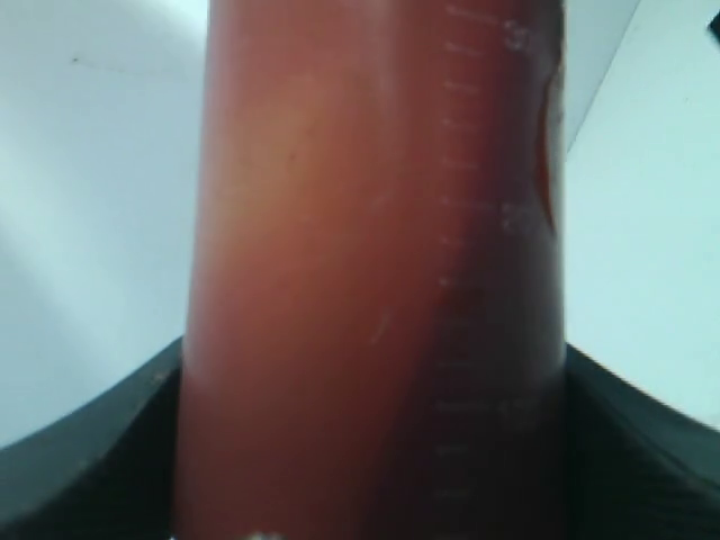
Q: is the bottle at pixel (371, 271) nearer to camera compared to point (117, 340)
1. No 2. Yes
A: 2
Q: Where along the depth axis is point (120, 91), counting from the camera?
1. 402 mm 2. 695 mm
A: 1
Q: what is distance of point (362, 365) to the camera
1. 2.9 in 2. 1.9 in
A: 1
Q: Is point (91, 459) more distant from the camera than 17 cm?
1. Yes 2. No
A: 2
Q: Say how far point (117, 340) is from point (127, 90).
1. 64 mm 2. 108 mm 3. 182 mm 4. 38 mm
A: 3
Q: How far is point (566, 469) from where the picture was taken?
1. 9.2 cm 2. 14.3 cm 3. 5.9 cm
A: 1
